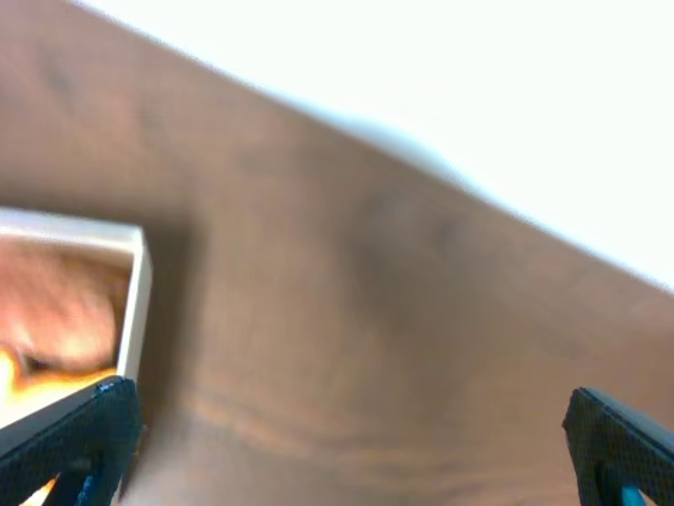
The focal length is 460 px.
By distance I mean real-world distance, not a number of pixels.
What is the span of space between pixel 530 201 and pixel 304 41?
327 mm

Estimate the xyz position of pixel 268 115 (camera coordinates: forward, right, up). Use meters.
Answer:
(0.519, -0.077, 0.156)

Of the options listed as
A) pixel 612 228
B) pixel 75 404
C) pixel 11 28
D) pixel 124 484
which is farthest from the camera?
pixel 612 228

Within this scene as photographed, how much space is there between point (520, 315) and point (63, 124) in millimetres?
532

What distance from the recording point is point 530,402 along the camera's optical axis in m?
0.505

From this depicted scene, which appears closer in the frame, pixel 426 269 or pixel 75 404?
pixel 75 404

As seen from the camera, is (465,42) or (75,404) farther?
(465,42)

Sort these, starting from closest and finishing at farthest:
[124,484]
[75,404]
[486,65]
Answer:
1. [75,404]
2. [124,484]
3. [486,65]

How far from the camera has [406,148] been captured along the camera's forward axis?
537mm

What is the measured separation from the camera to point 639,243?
0.565 meters

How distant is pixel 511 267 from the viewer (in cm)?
55.9

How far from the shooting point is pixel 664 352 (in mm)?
596

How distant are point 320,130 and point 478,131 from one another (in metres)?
0.179

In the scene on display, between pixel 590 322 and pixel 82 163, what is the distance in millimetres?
606

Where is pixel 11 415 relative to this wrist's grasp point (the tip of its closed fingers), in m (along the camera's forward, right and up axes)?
(0.207, -0.215, -0.072)

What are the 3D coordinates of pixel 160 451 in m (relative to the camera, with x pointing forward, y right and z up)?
(0.380, -0.146, -0.165)

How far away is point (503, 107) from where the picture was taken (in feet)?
1.452

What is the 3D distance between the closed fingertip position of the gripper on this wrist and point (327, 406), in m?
0.358

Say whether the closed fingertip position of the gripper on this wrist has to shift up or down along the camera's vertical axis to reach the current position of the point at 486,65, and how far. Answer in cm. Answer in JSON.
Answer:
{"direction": "up", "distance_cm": 20.4}

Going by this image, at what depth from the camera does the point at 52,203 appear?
416 mm

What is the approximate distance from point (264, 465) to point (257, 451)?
0.044 feet

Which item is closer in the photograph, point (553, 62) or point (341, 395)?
point (553, 62)

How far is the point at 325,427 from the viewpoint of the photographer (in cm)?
42.7

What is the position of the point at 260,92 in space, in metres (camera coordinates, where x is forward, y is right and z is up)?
(0.525, -0.088, 0.185)

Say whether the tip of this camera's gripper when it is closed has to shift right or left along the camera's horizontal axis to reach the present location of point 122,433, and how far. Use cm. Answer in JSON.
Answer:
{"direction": "left", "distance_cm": 4.6}

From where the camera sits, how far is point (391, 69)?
442mm

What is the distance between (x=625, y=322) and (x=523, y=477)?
26.2cm
